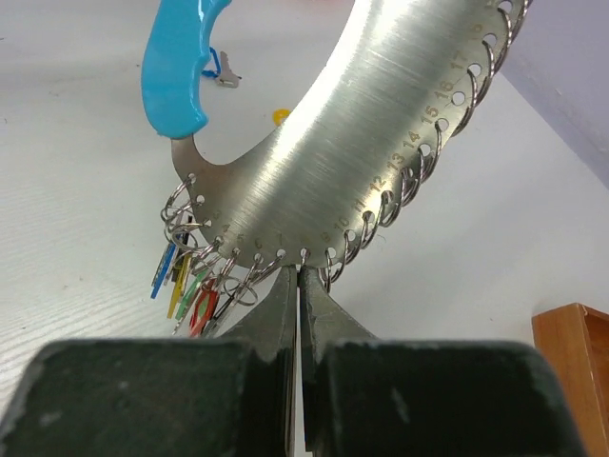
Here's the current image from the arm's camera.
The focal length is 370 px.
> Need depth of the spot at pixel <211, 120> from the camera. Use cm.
34.7 cm
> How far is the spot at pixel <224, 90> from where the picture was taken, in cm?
37.0 cm
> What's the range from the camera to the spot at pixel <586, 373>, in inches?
11.3 in
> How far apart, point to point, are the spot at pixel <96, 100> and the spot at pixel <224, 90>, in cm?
11.5 cm
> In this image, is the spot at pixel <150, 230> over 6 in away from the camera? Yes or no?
Yes
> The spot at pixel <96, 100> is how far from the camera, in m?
0.317 m
